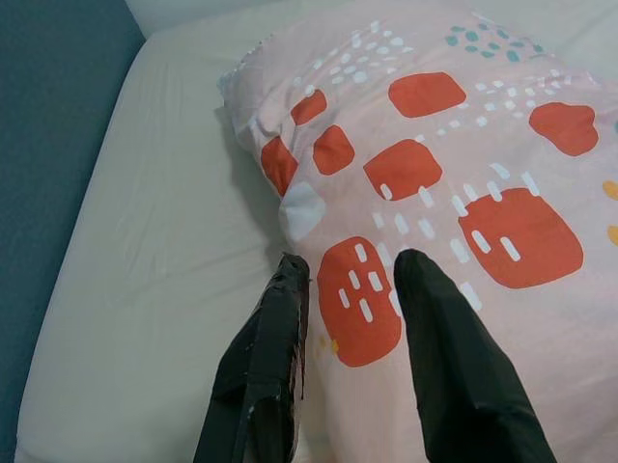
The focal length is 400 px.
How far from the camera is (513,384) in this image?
6.4cm

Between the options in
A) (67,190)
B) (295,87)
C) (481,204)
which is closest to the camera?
(481,204)

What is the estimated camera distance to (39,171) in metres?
0.551

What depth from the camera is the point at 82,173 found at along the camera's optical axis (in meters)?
0.640

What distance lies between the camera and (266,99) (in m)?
0.439

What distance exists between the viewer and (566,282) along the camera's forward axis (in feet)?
0.787

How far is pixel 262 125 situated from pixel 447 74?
7.55 inches

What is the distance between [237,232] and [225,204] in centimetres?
5.5

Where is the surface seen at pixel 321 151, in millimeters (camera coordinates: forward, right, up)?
(357, 8, 71)

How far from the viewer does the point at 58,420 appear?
434mm

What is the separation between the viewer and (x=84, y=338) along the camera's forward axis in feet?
1.579

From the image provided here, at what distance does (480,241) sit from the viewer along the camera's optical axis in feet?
0.850

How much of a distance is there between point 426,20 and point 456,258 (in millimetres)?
307

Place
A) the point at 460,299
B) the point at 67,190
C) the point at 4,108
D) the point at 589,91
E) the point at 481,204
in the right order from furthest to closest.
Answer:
1. the point at 67,190
2. the point at 4,108
3. the point at 589,91
4. the point at 481,204
5. the point at 460,299

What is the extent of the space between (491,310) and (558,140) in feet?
0.489

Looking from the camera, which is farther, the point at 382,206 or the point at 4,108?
the point at 4,108

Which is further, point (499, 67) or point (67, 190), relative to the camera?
point (67, 190)

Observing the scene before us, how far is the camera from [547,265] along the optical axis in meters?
0.245

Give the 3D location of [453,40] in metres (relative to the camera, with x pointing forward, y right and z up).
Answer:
(0.396, 0.144, 0.194)

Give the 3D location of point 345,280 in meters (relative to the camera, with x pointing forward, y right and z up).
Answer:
(0.289, 0.024, -0.037)

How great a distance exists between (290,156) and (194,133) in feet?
1.097

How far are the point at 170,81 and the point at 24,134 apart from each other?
297 mm

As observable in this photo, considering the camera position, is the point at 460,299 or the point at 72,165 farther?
the point at 72,165
